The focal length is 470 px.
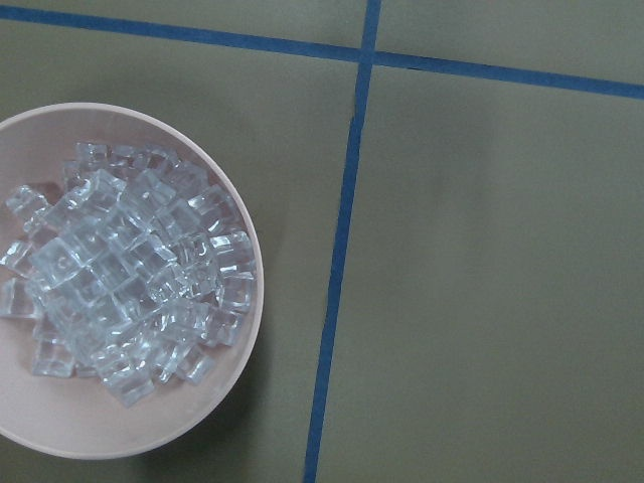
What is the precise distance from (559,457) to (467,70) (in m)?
0.306

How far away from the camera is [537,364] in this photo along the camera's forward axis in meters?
0.358

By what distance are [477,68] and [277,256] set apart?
20.5 centimetres

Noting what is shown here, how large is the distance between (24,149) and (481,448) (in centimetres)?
38.3

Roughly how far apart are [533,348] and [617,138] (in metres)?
0.170

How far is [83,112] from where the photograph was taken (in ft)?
0.858

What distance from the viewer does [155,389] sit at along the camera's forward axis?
0.318m

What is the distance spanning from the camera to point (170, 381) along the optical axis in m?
0.315

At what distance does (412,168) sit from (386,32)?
10.2cm

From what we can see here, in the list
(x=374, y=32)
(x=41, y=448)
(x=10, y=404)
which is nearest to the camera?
(x=41, y=448)

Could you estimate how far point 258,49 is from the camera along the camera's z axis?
348mm

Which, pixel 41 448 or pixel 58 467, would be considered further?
pixel 58 467

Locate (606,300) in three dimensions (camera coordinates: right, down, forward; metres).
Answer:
(0.216, 0.046, 0.354)

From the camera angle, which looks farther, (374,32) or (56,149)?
(374,32)

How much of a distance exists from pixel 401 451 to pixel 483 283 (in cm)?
14.6

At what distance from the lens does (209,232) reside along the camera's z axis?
0.300 metres

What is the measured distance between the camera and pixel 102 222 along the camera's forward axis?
297 millimetres

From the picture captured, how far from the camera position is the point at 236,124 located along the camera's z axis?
13.82 inches

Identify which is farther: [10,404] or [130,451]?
[10,404]

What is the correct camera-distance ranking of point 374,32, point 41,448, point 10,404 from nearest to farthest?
1. point 41,448
2. point 10,404
3. point 374,32

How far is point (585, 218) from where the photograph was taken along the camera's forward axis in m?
0.351

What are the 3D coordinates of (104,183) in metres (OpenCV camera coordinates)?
(-0.142, -0.036, 0.301)

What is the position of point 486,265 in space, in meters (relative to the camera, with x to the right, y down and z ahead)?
(0.124, 0.019, 0.354)
